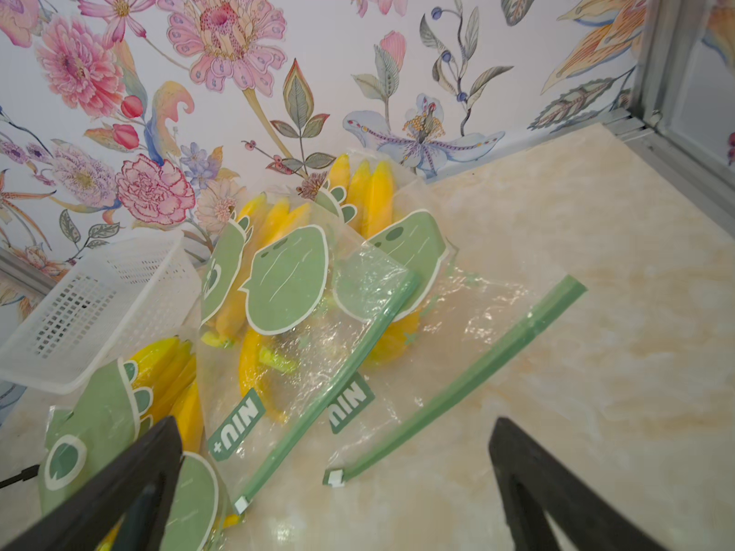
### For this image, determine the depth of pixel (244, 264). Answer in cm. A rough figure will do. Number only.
34

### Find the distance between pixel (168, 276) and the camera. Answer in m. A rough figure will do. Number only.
0.47

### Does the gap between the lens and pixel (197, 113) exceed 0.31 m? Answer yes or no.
yes

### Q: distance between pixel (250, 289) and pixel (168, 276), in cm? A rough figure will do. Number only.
25

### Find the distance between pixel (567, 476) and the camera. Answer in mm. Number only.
76

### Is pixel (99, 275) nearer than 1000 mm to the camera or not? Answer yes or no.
yes

